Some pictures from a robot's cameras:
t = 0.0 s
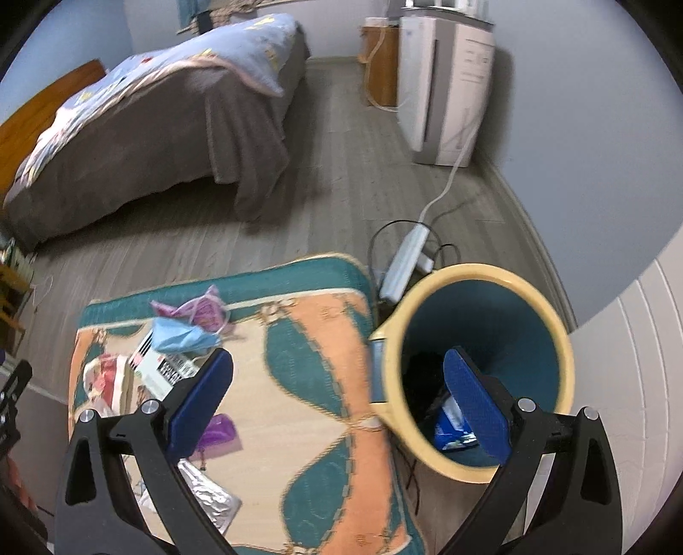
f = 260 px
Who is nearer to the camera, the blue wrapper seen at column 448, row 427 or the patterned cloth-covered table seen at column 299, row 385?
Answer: The patterned cloth-covered table is closer to the camera.
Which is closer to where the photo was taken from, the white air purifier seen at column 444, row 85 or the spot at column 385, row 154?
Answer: The white air purifier seen at column 444, row 85 is in front.
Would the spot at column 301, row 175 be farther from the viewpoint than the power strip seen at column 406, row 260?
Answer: Yes.
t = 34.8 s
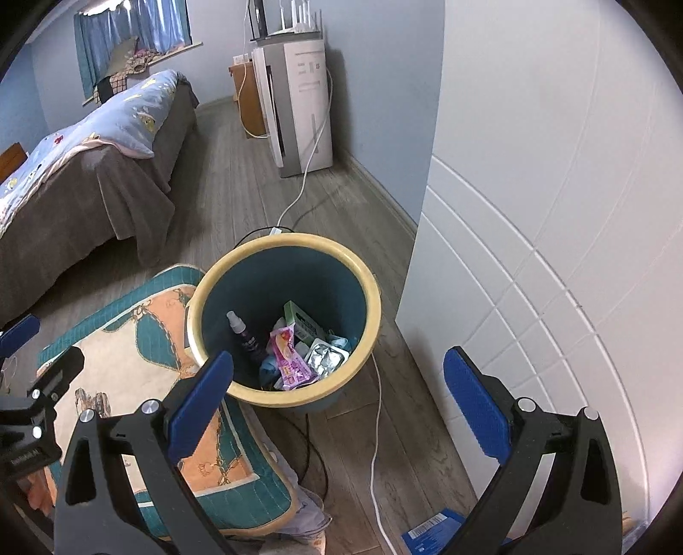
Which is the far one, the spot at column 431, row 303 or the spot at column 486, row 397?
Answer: It's the spot at column 431, row 303.
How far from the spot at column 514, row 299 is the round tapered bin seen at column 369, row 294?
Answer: Roughly 0.178 m in a straight line.
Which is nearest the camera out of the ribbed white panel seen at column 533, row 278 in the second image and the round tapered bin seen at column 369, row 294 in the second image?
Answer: The ribbed white panel sits closer.
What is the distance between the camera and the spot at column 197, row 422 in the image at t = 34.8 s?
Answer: It's 0.070 m away.
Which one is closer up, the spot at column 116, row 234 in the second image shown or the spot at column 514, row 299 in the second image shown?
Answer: Closer: the spot at column 514, row 299 in the second image shown
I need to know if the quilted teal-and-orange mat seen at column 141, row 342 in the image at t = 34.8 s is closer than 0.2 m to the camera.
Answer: No.
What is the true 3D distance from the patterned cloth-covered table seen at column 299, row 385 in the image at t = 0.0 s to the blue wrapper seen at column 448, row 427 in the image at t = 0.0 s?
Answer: About 0.249 m, straight-line.
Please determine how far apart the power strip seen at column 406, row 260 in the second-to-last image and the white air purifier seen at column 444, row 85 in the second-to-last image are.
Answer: Roughly 0.607 m.
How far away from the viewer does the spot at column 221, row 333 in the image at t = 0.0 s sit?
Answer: Roughly 0.297 m.
